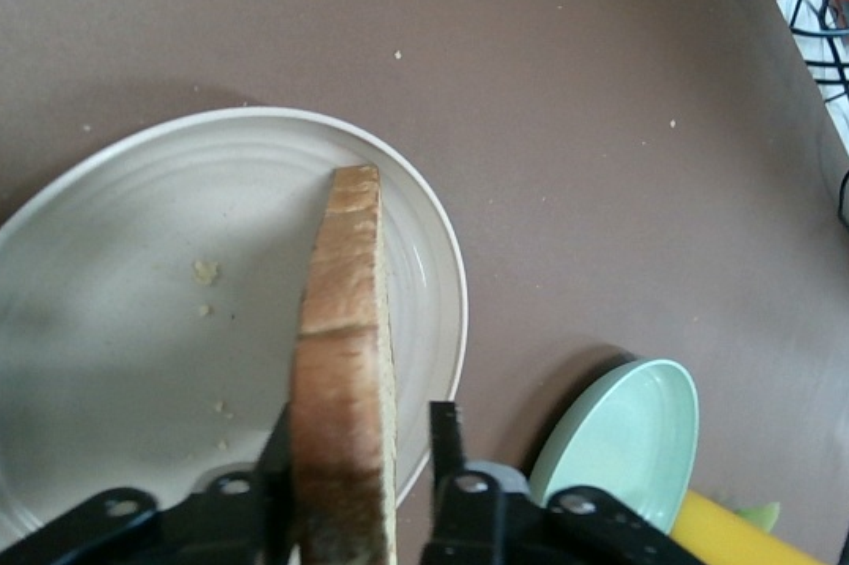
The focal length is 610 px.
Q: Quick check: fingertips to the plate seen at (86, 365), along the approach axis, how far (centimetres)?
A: I'd say 2.8 cm.
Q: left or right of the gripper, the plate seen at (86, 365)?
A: Hmm, left.
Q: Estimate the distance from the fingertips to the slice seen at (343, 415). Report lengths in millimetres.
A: roughly 53 mm
